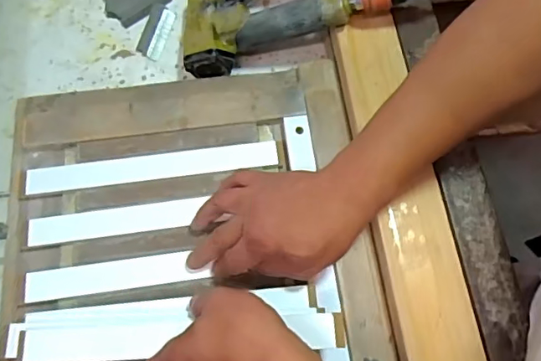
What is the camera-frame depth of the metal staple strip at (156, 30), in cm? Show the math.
Edge pixels: (169, 5), (146, 58)
Physical size parallel to the image plane ≈ 6.4 cm
Size in pixels = sqrt((169 - 146)^2 + (58 - 5)^2) = 58 px
Focal length ≈ 520 px
Depth = focal length * physical size / size in pixels = 520 * 6.4 / 58 = 57.4 cm
